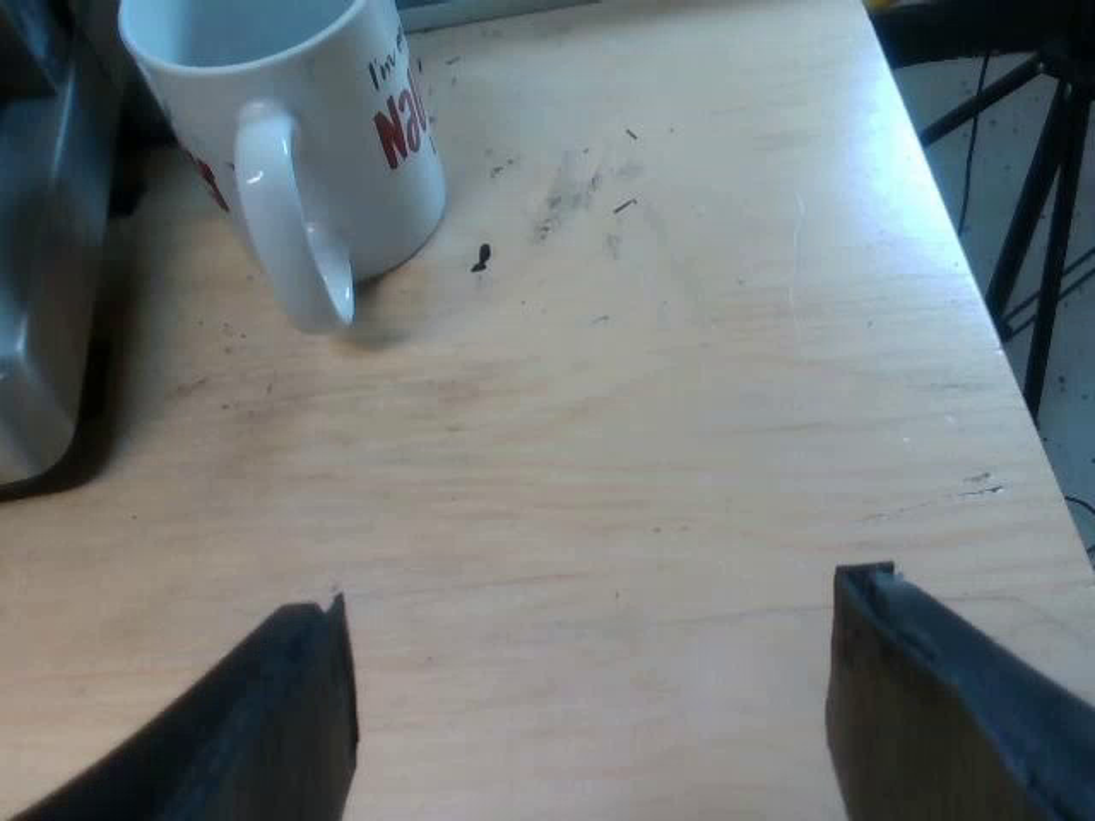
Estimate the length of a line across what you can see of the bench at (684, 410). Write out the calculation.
Actual span ≈ 29.7 cm
Endpoints: (106, 410), (1025, 410)
Apparent span = 1025 - 106 = 919 px
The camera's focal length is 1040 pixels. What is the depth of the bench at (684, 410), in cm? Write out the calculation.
Depth = focal length * actual span / apparent span = 1040 * 29.7 / 919 = 33.6 cm
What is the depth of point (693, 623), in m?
0.29
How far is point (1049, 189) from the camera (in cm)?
91.8
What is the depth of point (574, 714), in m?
0.28
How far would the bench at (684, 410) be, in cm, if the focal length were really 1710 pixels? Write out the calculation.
Depth = focal length * actual span / apparent span = 1710 * 29.7 / 919 = 55.3 cm
